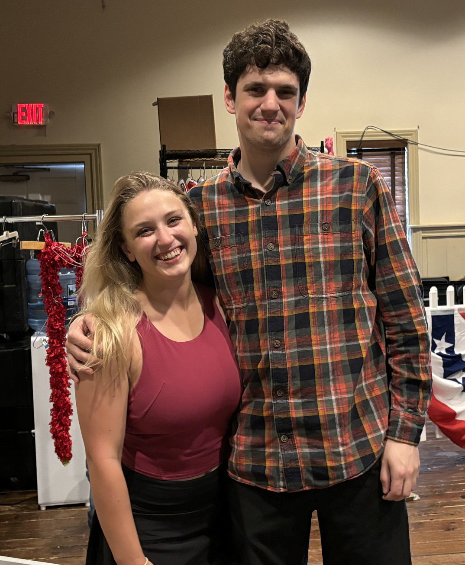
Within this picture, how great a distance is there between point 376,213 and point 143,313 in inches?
24.3

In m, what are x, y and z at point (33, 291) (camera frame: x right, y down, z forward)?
(-1.24, 0.06, 3.29)

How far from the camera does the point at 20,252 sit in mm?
3039

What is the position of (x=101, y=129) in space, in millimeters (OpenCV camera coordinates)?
(-1355, -1578, 5441)

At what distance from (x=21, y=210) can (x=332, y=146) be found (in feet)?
11.2

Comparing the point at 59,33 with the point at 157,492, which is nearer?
the point at 157,492

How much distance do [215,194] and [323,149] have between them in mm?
3389

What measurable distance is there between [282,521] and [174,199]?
0.82 m

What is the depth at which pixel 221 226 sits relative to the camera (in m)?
1.33

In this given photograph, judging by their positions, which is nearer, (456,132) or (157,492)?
(157,492)

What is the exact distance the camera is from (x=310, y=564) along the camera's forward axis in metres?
2.31

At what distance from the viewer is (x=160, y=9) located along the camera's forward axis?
17.8 feet

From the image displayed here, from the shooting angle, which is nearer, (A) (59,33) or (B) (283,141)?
(B) (283,141)

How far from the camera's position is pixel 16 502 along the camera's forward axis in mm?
2980

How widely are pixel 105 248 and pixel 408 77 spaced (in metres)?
5.23

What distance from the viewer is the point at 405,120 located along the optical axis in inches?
222

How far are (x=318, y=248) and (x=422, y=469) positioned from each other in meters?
2.46

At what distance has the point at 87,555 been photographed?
135 centimetres

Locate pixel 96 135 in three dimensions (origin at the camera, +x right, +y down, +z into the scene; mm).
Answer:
(-1399, -1516, 5441)

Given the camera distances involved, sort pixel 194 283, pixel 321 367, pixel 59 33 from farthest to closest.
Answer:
pixel 59 33 → pixel 194 283 → pixel 321 367

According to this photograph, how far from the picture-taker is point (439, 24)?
5.63m

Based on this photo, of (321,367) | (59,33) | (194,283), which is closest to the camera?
(321,367)

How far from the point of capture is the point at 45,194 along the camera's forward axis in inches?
224
